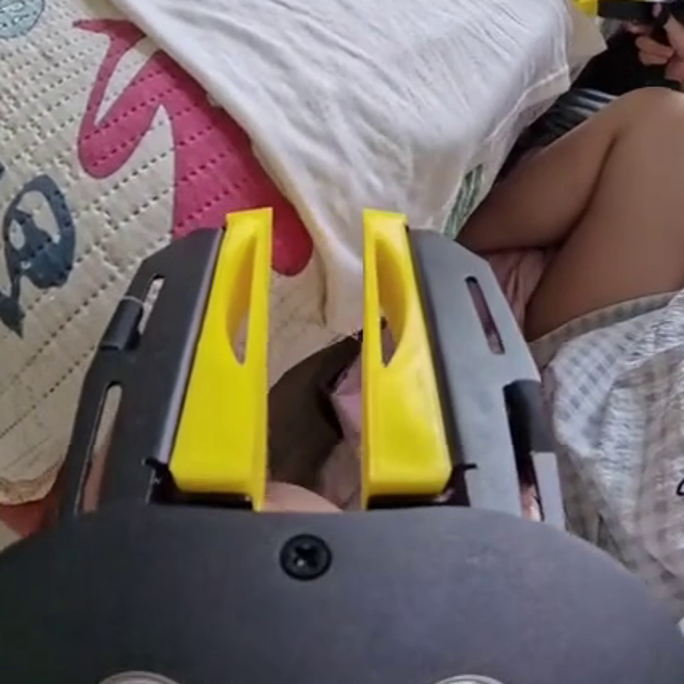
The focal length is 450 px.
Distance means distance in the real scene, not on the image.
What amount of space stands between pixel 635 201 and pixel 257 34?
0.41 metres

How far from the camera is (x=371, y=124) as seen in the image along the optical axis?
19.0 cm

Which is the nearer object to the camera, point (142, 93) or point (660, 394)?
point (142, 93)

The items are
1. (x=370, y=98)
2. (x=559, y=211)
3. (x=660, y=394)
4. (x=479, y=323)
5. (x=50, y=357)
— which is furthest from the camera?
(x=559, y=211)

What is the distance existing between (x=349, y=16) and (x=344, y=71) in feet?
0.17

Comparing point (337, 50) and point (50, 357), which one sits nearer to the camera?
point (50, 357)

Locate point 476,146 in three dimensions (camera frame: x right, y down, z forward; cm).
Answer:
(7.7, -10.6, 23.1)

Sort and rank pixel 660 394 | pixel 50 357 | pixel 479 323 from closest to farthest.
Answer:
pixel 479 323 < pixel 50 357 < pixel 660 394

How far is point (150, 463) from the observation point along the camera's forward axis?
6.9 cm

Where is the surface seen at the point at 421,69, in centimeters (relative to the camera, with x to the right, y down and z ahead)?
(4.6, -14.5, 21.3)

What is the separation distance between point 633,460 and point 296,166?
0.31 m

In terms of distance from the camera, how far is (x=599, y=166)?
0.43 m

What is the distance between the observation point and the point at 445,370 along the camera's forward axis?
8.2 cm

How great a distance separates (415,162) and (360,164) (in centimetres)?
3.2

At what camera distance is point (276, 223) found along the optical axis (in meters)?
0.17

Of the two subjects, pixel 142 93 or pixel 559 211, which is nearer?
pixel 142 93

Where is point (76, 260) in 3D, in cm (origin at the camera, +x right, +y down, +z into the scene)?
(-9.4, -2.4, 14.2)

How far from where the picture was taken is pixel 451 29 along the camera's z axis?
0.24 meters

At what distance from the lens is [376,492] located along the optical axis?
0.231ft

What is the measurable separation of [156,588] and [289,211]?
0.15 metres

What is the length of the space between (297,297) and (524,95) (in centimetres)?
24.7

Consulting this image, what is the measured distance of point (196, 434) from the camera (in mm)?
73

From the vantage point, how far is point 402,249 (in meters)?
0.10
